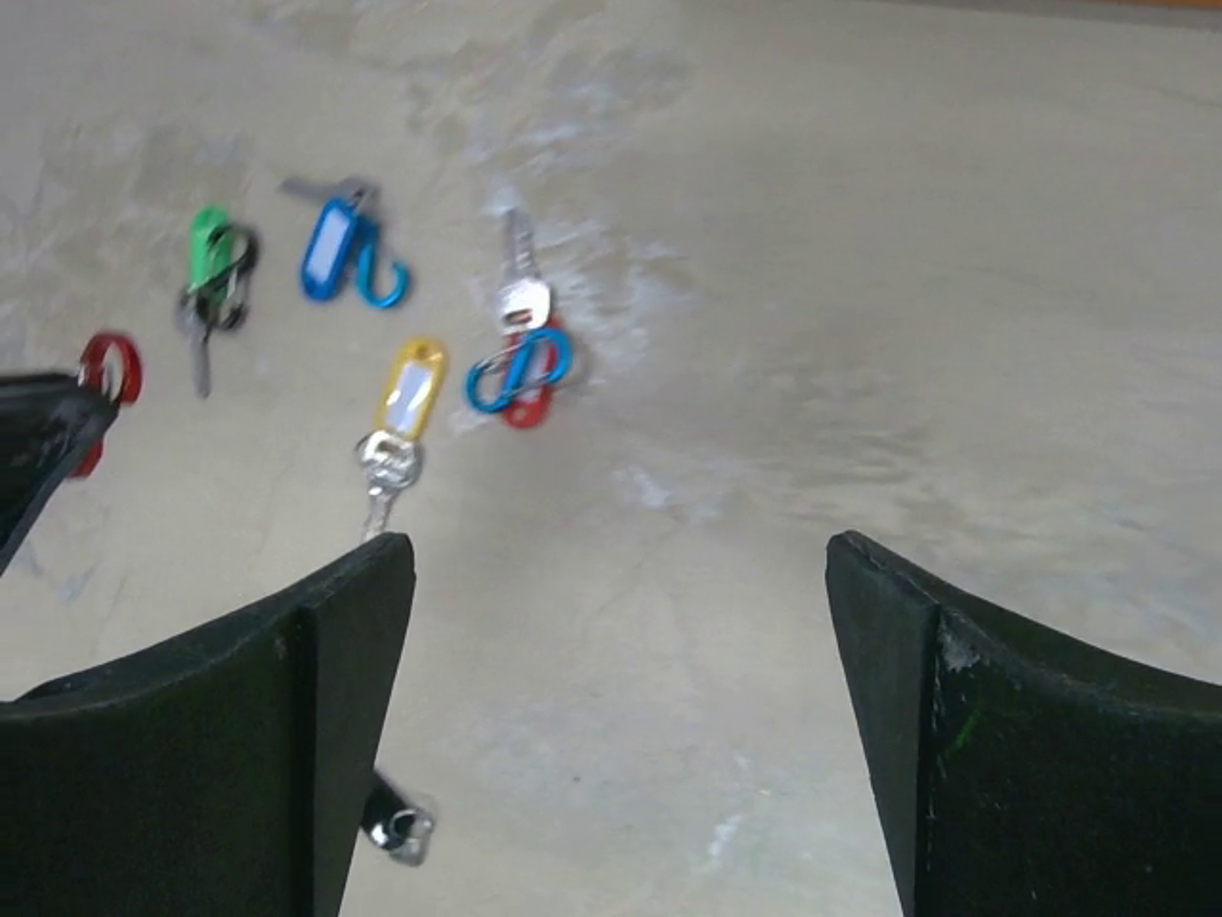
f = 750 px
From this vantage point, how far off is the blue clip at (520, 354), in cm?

30.1 cm.

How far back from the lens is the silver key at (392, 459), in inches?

12.7 in.

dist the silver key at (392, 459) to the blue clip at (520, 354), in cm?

7.5 cm.

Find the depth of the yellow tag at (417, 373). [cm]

32.0 cm.

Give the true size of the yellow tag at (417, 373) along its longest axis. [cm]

4.3 cm.

